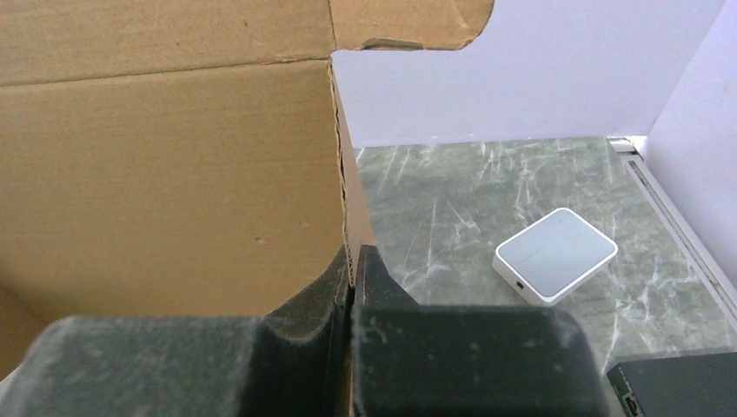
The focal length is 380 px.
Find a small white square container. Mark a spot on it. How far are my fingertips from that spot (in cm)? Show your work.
Where the fingertips would meet: at (360, 254), depth ≈ 14.9 cm
Small white square container: at (556, 254), depth ≈ 35.9 cm
Forward = object depth − fingertip depth = 35.9 − 14.9 = 21.0 cm
Right of the fingertips ≈ 17.9 cm
Down from the fingertips ≈ 2.7 cm
Distance = √(forward² + right² + down²) = √(21.0² + 17.9² + 2.7²) = 27.7 cm
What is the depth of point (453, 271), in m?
0.379
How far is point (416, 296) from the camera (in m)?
0.362
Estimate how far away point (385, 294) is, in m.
0.092
